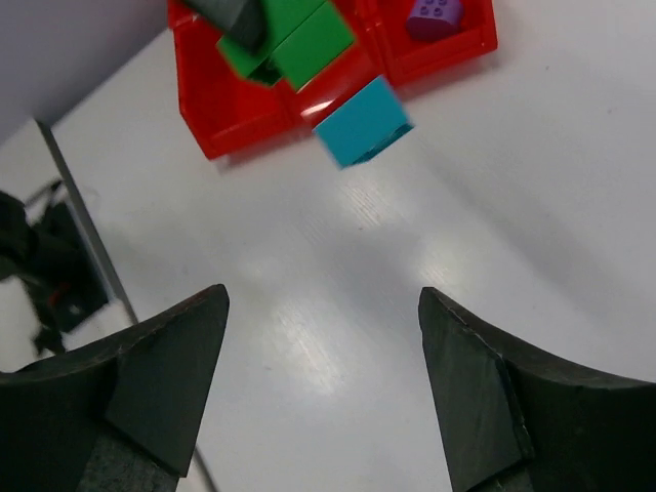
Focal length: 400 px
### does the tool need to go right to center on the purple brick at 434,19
Yes.

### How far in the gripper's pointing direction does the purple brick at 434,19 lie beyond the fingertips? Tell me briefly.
I'd say 40.3 cm.

